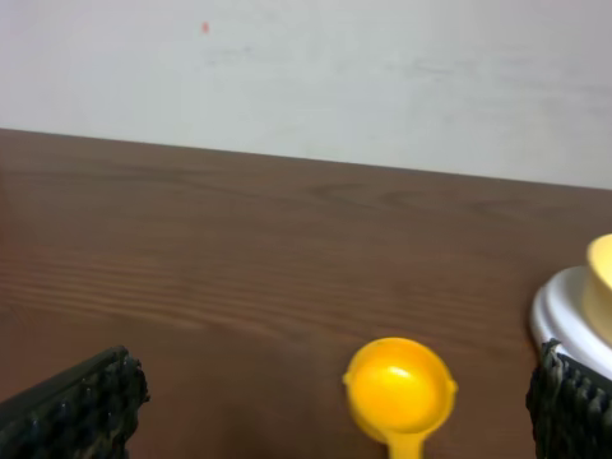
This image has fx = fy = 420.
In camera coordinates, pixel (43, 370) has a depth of 284 mm.
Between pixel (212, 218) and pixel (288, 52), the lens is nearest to pixel (212, 218).
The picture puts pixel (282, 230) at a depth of 441 mm.
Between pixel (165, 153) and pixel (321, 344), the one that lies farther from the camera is pixel (165, 153).
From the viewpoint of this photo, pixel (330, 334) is 317 mm away.
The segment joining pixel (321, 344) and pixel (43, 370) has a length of 185 mm.
